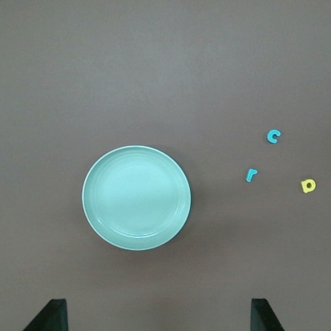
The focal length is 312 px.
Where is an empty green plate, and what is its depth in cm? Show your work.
Pixel: (136, 197)
Edges: (82, 198), (190, 198)
Span in the image = 190 − 82 = 108 px
Physical span ≈ 19.9 cm
Distance = focal length × physical span ÷ span in the image = 312 × 19.9 ÷ 108 = 57.5 cm
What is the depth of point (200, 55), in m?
0.546
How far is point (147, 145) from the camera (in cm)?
57.5
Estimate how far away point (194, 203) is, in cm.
60.1
